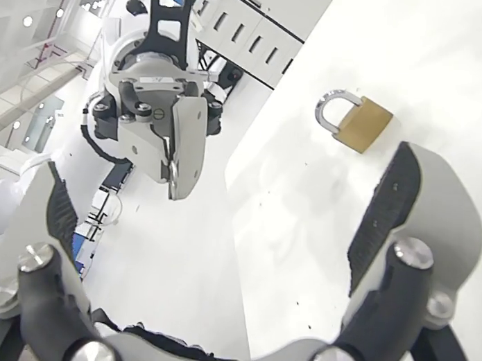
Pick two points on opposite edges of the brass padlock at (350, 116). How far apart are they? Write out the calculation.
Actual span: about 4.2 cm
Opposite edges: (336, 140), (363, 97)
Span in the image = sqrt((363 - 336)^2 + (140 - 97)^2) = 51 px
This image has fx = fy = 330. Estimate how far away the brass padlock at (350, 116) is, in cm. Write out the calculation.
Depth = focal length * actual span / span in the image = 330 * 4.2 / 51 = 27.2 cm
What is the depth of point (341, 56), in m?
0.406
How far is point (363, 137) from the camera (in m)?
0.285
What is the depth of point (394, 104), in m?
0.281
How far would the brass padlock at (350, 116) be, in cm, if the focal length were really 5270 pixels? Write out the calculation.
Depth = focal length * actual span / span in the image = 5270 * 4.2 / 51 = 434.0 cm
